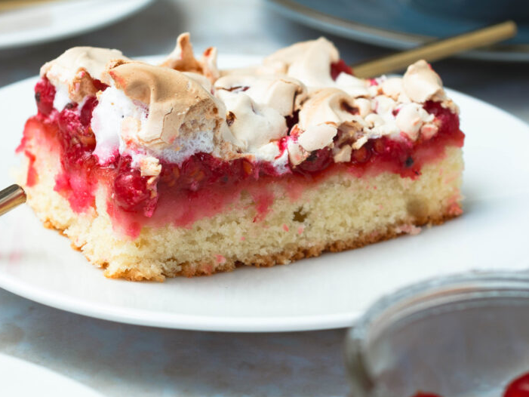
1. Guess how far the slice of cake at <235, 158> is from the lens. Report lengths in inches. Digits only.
15
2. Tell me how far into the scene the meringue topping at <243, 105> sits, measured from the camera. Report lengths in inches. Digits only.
15
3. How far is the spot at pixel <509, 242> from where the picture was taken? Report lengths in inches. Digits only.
15
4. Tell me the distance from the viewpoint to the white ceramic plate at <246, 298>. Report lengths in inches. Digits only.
15
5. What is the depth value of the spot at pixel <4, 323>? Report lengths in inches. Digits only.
15
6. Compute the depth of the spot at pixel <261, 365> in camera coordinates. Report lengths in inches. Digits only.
14
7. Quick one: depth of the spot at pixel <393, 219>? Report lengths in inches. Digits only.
16
